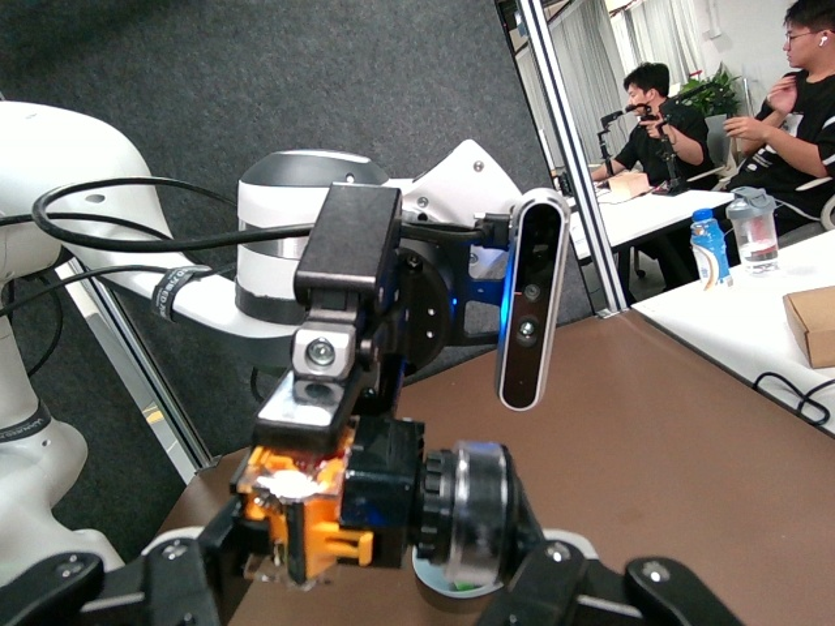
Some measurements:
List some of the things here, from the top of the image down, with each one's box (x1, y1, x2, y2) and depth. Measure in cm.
clear plastic water bottle: [725, 186, 779, 275], 115.8 cm
clear plastic water bottle: [691, 209, 732, 290], 119.1 cm
white bowl: [412, 529, 598, 600], 69.0 cm

